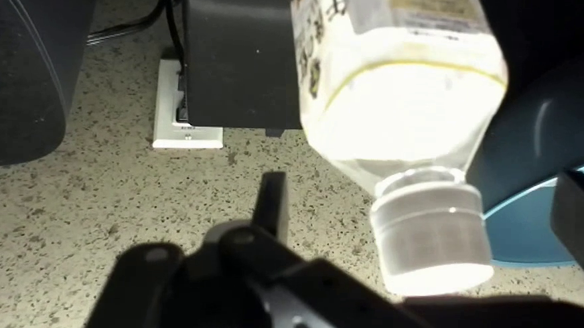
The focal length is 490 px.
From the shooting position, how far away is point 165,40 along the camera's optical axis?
0.579 meters

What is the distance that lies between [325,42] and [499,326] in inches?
3.76

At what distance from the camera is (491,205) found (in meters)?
0.365

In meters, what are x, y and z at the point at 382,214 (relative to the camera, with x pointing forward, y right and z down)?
(0.152, 0.028, 0.016)

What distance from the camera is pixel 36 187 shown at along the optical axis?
47.7 cm

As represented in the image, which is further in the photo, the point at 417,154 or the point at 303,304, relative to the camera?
the point at 417,154

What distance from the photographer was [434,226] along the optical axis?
141mm

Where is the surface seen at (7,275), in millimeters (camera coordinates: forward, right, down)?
(439, -238, 93)

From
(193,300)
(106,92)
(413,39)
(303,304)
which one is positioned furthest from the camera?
(106,92)

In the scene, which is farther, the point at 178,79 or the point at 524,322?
the point at 178,79

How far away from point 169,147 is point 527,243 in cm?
37.5

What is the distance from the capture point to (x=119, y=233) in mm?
469

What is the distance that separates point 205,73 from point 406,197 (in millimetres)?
275

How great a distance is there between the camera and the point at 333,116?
0.486ft

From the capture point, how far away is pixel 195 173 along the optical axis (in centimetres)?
50.9

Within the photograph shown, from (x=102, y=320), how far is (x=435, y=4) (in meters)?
0.120

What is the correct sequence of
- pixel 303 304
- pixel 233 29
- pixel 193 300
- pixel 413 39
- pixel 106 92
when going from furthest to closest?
pixel 106 92 → pixel 233 29 → pixel 413 39 → pixel 193 300 → pixel 303 304

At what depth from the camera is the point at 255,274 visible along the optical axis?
10.4 centimetres

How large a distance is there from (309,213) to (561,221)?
37.1cm

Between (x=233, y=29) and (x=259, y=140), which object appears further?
(x=259, y=140)

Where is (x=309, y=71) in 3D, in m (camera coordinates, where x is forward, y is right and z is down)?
(0.158, 0.006, -0.030)

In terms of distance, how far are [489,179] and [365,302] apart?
0.329 m

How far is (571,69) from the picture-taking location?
38.2cm
